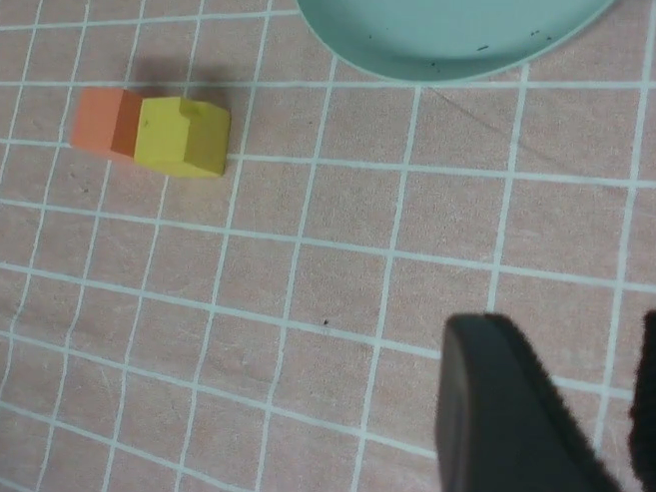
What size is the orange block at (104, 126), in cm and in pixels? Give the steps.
True size ~ 3.7 cm
Opposite edges: (100, 155), (111, 88)
Size in the image = sqrt((111 - 100)**2 + (155 - 88)**2) = 68 px
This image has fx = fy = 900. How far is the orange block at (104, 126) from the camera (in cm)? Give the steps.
Depth = focal length * true size / size in the image = 900 * 3.7 / 68 = 49.0 cm
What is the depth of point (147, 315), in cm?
48.7
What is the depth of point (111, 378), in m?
0.493
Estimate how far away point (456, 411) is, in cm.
8.8
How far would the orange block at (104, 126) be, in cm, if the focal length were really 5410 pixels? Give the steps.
Depth = focal length * true size / size in the image = 5410 * 3.7 / 68 = 294.4 cm
